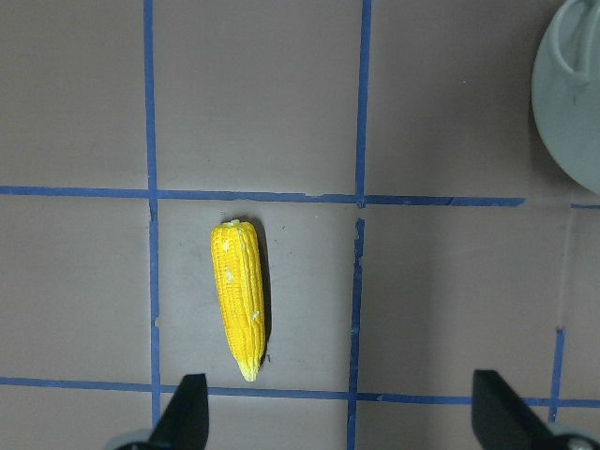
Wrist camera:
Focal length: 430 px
How far into the scene is the corn, counting from the camera? Reply in plain English. It's 45.0 cm away.
Camera-to-point at (210,259) range? Reply in plain English. Depth: 49.0 cm.
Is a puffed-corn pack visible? no
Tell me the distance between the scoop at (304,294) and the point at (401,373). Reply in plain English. This photo doesn't show any scoop.
Under 100 cm from the camera, the point at (556,274)? yes
